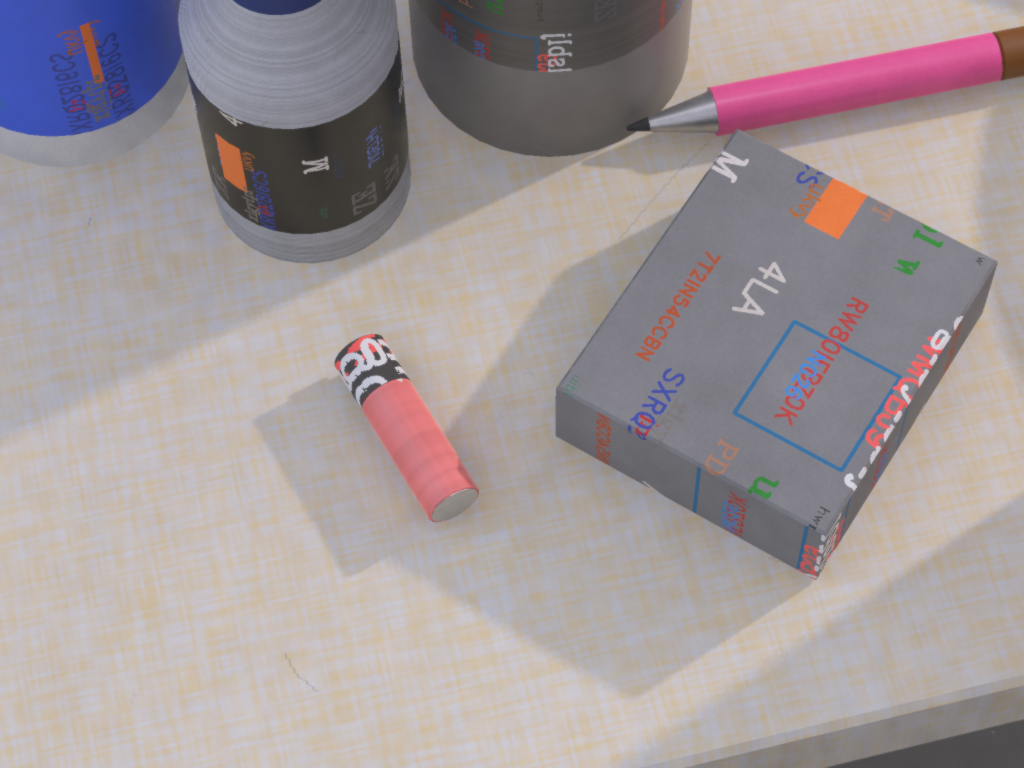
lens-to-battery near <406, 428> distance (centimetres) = 65.0
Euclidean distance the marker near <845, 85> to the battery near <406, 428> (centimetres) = 15.3
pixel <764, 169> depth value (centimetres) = 66.8
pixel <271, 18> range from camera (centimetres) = 61.2
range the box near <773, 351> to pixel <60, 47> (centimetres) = 19.3
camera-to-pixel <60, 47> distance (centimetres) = 65.6
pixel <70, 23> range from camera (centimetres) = 64.9
